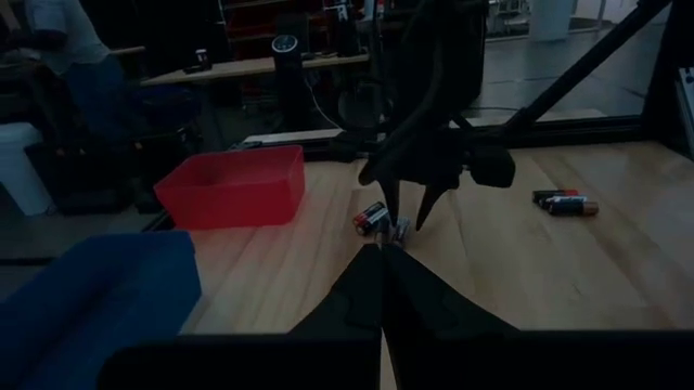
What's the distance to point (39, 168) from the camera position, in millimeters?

Around 2393mm.

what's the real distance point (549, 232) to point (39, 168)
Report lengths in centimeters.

Around 310.4cm.

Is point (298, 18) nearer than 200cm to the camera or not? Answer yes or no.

No.

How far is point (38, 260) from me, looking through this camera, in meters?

Around 2.019m.

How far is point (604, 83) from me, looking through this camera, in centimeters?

Around 307.2cm.

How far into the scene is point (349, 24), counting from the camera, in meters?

Around 2.508m.

